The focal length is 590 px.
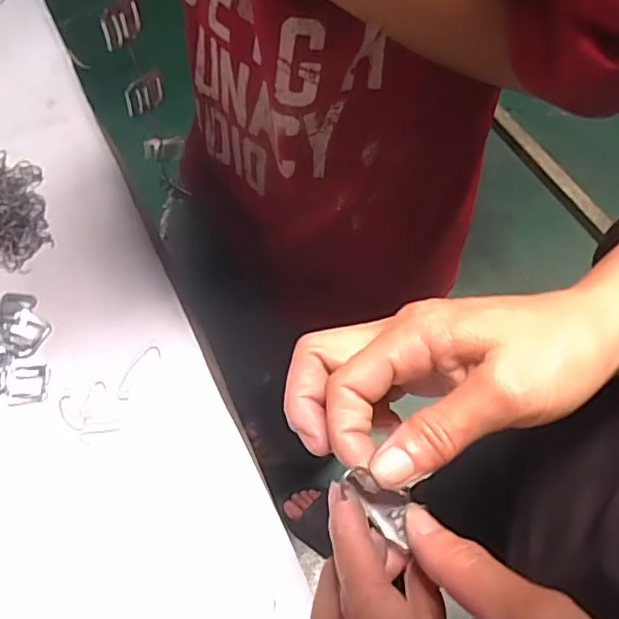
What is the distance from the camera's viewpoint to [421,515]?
0.222 meters

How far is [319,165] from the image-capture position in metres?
0.446

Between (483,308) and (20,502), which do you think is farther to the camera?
(20,502)

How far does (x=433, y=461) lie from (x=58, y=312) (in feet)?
1.236

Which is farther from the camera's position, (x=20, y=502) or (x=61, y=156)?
(x=61, y=156)

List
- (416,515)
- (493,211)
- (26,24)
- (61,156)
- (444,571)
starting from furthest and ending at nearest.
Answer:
(493,211), (26,24), (61,156), (416,515), (444,571)

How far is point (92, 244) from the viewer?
517 millimetres

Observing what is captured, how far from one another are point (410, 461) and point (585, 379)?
0.225 ft

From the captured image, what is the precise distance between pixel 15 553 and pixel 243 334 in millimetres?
373

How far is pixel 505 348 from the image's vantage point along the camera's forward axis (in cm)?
21.2

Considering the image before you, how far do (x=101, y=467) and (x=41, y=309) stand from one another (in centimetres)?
15.1

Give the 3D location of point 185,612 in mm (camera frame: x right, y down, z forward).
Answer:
(-79, 194, 376)

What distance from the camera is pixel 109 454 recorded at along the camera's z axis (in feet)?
1.407

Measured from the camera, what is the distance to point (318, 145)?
43.6cm

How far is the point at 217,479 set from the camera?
1.364 feet

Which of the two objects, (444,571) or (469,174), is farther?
(469,174)

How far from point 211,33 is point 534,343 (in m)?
0.345

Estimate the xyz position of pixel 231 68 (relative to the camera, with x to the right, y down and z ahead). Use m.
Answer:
(-0.058, -0.178, 0.438)

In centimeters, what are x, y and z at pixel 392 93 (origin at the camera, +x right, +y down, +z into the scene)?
(5.7, -14.9, 41.6)

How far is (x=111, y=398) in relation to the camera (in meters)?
0.449

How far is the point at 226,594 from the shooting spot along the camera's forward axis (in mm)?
381

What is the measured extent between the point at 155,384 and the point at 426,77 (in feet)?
0.973

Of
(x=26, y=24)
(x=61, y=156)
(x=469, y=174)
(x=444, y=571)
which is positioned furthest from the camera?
(x=26, y=24)
